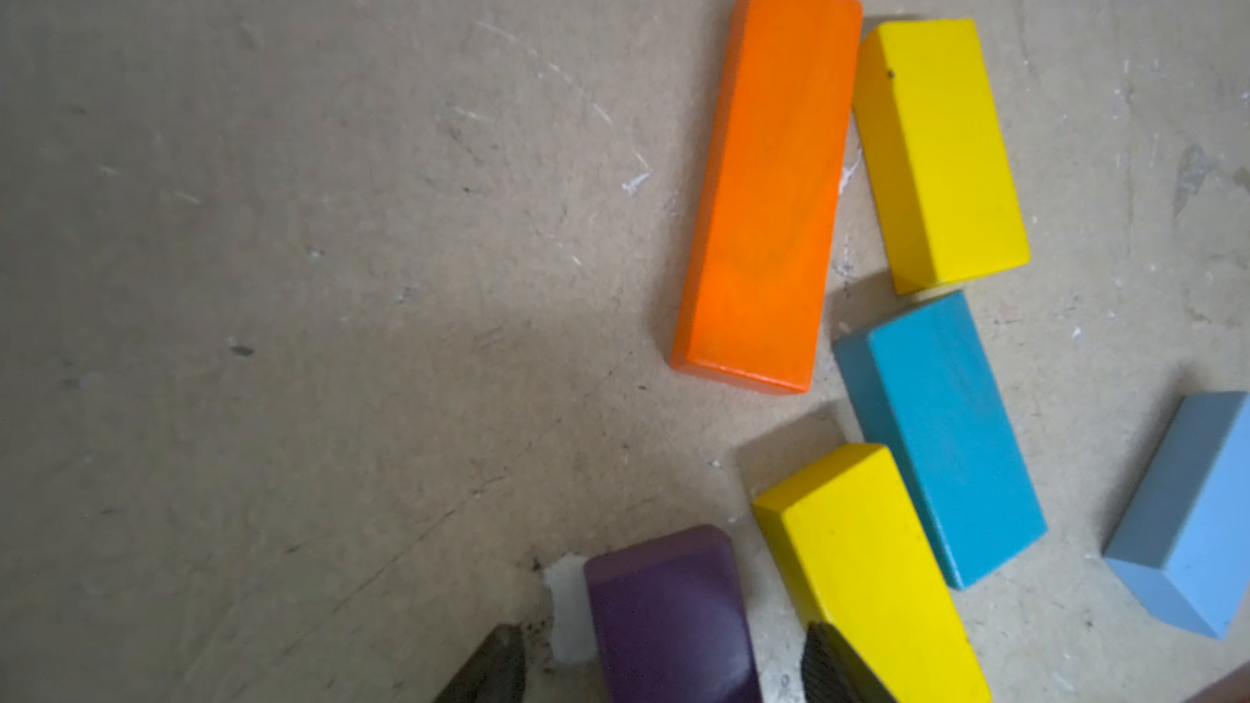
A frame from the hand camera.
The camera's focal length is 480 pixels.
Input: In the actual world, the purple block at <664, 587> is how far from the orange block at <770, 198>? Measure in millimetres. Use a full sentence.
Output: The direct distance between the purple block at <664, 587> and the orange block at <770, 198> works out to 78 mm.
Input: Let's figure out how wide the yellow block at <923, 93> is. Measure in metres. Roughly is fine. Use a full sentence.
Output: The true width of the yellow block at <923, 93> is 0.03 m.
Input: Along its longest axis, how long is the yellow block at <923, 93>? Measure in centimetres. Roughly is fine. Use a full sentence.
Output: Based on the photo, the length of the yellow block at <923, 93> is estimated at 6 cm.
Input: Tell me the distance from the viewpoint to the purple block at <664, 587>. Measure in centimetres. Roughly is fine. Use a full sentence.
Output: From the viewpoint of this photo, the purple block at <664, 587> is 9 cm away.
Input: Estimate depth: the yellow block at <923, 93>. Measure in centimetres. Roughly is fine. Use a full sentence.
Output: The yellow block at <923, 93> has a depth from the camera of 12 cm.
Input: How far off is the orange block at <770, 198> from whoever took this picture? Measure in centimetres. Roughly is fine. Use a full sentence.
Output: The camera sees the orange block at <770, 198> at a depth of 10 cm.
